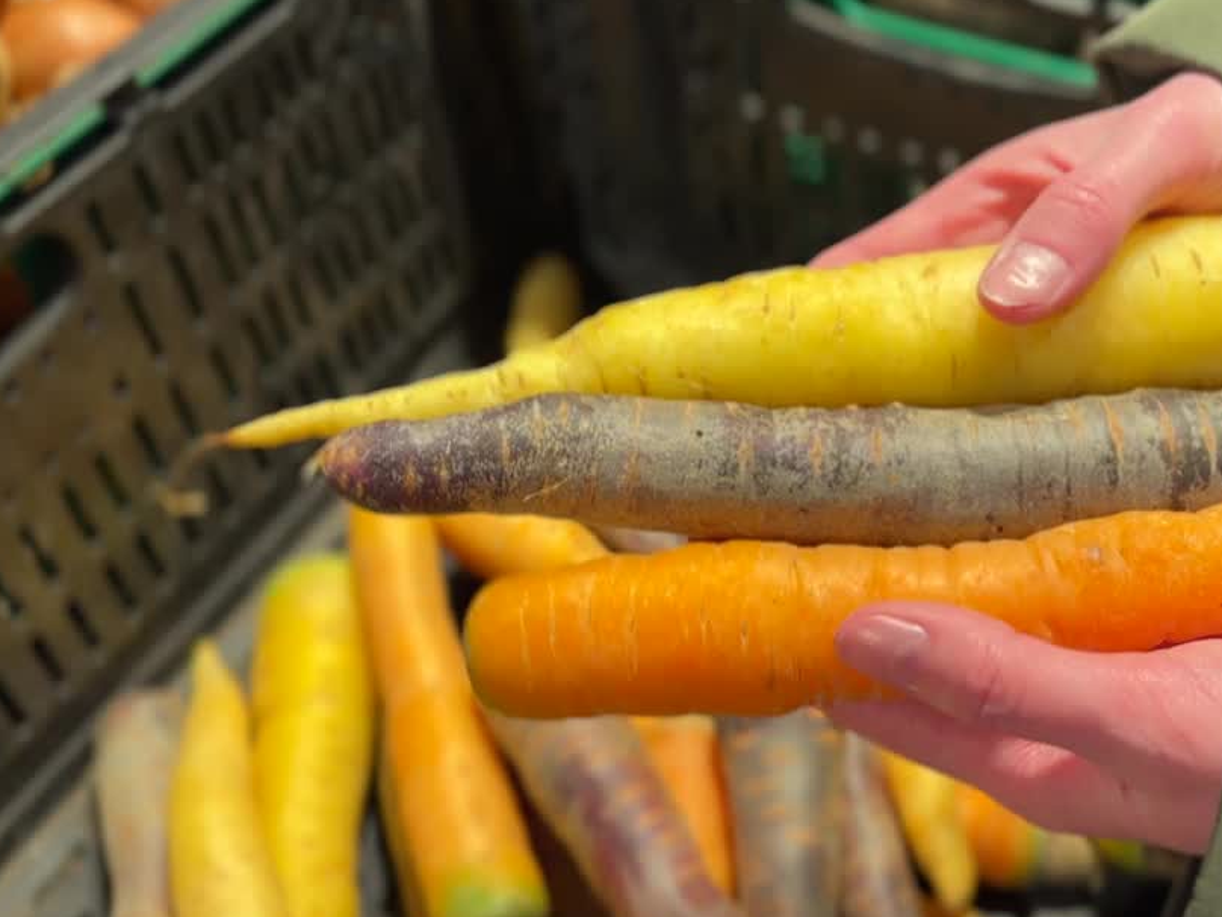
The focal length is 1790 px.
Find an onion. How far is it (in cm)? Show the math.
Location: (62, 37)
Opposite edges: (12, 59), (124, 6)
Size in the image = √((124 − 12)² + (59 − 6)²) = 124 px
True size ≈ 5.5 cm
Depth = focal length × true size ÷ size in the image = 1790 × 5.5 ÷ 124 = 79.4 cm
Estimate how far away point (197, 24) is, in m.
0.714
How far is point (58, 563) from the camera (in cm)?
74.1
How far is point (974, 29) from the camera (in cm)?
81.1
